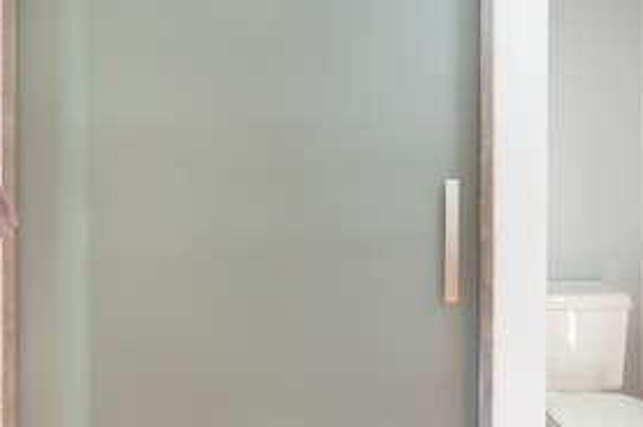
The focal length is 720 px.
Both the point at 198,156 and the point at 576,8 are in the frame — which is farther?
the point at 576,8

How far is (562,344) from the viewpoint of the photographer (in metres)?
2.66

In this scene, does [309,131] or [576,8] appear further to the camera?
[576,8]

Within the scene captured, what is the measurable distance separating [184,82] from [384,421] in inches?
41.2

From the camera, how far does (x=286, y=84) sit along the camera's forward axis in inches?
74.0

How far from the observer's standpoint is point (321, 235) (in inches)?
76.2

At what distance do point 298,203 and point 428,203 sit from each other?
1.13 feet

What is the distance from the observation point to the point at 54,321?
6.17 feet

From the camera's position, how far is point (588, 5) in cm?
289

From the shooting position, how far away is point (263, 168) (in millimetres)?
1900

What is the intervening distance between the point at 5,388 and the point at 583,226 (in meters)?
2.18

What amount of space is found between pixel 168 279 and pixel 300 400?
48cm

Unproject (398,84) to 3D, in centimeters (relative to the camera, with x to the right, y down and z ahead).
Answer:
(20, -34, 191)

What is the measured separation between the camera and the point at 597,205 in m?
2.95

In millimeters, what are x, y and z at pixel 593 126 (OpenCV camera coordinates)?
(1042, -351, 2929)

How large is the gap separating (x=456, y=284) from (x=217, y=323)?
0.64 metres

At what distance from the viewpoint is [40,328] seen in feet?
6.16

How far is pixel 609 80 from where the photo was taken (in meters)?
2.92

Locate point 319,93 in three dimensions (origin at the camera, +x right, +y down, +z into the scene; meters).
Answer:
(-0.01, -0.32, 1.89)

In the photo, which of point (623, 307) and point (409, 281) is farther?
point (623, 307)

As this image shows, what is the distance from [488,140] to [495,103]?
0.11 meters
